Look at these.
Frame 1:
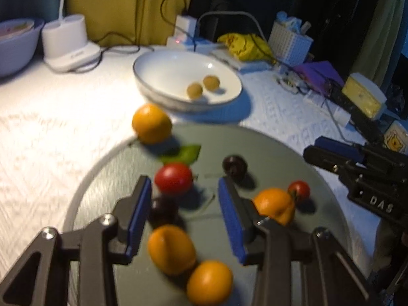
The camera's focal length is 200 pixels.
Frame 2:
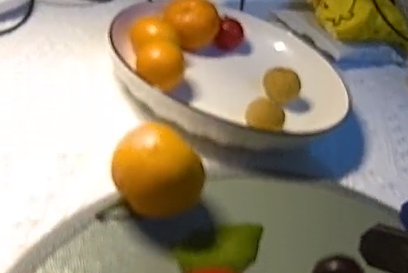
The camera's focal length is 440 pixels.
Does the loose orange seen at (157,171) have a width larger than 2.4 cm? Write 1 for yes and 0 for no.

1

